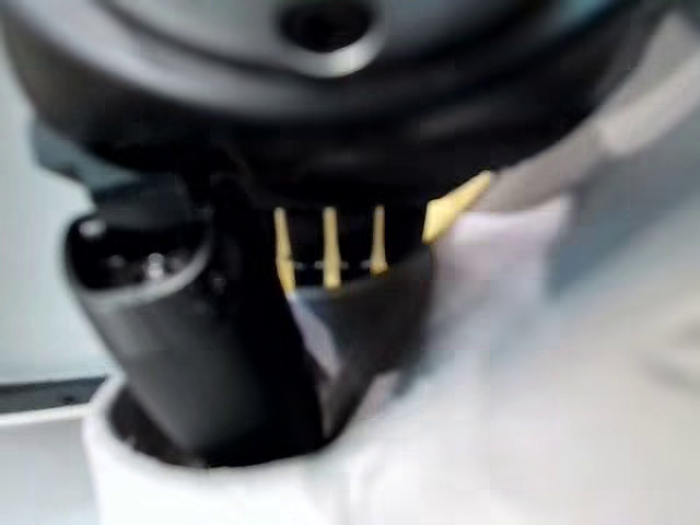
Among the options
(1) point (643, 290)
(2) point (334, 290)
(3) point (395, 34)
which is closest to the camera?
(3) point (395, 34)

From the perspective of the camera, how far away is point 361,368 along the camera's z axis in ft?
0.34

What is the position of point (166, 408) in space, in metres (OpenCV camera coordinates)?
(-0.039, 0.029, 0.072)

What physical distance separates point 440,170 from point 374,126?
19mm

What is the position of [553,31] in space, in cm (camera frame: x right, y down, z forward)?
(2.7, -3.1, 4.2)

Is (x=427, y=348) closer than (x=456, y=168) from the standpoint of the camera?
No

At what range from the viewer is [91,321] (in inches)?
2.45

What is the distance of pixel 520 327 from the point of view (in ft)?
0.29

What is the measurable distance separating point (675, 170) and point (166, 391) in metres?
0.15

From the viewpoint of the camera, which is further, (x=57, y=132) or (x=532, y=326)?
(x=532, y=326)

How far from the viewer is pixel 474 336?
0.304ft

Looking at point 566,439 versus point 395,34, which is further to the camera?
point 566,439

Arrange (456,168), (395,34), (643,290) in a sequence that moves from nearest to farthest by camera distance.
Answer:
(395,34), (456,168), (643,290)

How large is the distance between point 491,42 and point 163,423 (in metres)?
0.10

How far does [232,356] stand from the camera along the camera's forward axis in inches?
2.64

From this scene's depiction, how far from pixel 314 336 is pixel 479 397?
59mm

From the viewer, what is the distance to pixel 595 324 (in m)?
0.08

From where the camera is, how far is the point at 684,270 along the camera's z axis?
0.08 metres

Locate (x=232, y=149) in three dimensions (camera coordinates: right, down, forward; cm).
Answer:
(-1.8, -2.0, 5.3)

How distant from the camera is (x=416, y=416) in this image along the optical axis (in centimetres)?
7.9

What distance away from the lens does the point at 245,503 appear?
0.226ft

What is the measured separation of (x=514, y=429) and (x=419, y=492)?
0.02 meters

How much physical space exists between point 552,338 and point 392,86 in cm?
7.1
